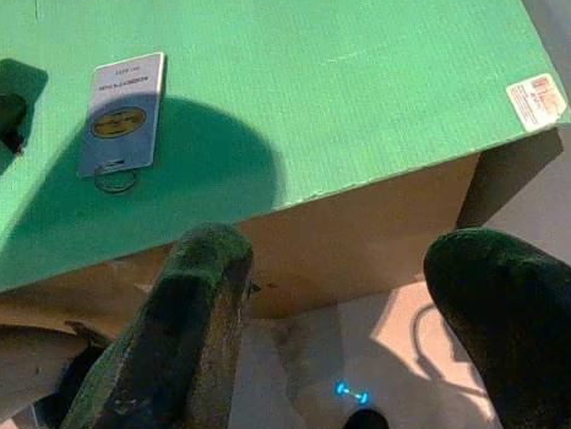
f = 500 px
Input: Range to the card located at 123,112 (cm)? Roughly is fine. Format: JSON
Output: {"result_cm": 29}
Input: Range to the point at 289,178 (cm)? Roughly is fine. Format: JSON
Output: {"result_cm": 25}
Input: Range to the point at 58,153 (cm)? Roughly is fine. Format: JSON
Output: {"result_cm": 30}
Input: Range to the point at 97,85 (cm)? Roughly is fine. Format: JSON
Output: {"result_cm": 30}
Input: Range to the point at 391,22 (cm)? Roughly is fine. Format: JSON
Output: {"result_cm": 27}
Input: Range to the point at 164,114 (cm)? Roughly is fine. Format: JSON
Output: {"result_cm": 29}
